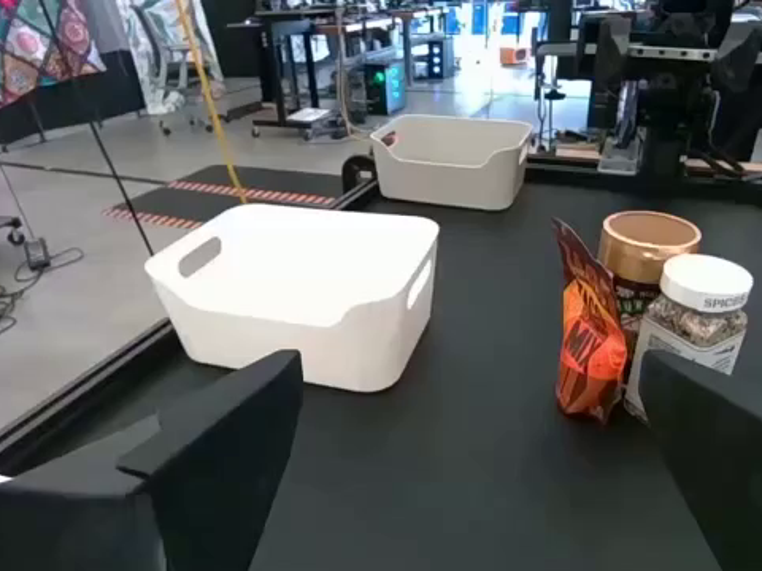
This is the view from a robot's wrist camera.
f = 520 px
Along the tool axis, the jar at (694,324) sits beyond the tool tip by 15.7 centimeters.
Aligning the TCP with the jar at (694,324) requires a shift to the right.
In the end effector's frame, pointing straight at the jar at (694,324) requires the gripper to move down.
